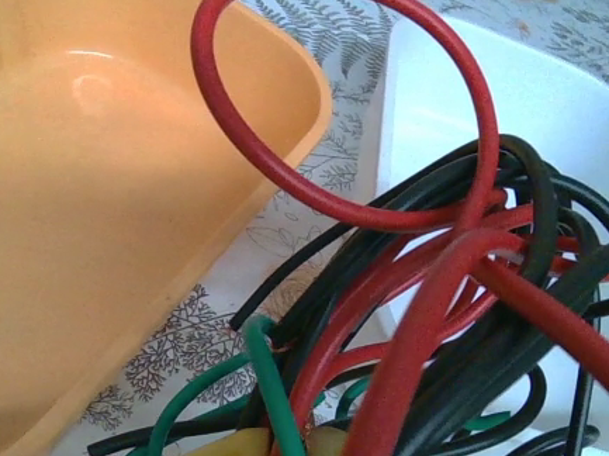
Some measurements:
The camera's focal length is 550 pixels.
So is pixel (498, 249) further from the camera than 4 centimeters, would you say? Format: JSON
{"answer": true}
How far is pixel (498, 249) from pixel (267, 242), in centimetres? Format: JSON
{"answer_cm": 19.6}
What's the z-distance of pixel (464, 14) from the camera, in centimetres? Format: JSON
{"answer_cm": 47.7}
